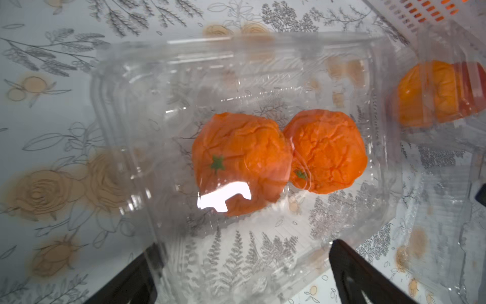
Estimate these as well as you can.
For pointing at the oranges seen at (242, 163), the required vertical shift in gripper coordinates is up.
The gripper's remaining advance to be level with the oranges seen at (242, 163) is 3 cm.
